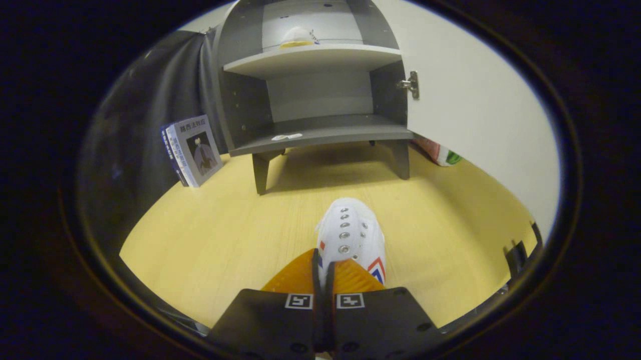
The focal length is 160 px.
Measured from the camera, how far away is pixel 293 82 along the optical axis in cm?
40.6

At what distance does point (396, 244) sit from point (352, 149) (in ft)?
1.251

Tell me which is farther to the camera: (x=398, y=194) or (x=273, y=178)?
(x=273, y=178)

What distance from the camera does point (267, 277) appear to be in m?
0.183

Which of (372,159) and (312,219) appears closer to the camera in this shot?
(312,219)

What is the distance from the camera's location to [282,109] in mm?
460

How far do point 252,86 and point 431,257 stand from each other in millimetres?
541

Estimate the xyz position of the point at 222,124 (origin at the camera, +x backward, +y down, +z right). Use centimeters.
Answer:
(-23.2, -12.8, -18.4)

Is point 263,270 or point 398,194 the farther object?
point 398,194

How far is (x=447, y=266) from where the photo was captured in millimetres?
153

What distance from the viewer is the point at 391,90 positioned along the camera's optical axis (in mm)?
299

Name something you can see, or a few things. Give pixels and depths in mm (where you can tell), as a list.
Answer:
- white shoe (353, 235)
- tabletop (210, 220): 289 mm
- yellow sole (295, 44)
- small white scrap (283, 137): 284 mm
- metal hinge (410, 85): 197 mm
- shoe cabinet (315, 95): 441 mm

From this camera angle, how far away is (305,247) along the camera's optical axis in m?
0.226

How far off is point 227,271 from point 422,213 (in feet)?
1.123

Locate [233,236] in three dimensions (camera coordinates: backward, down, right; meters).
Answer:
(-0.251, 0.103, -0.165)

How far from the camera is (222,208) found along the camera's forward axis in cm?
32.4

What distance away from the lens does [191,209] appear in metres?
0.328

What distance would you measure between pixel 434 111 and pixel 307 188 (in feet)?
0.976
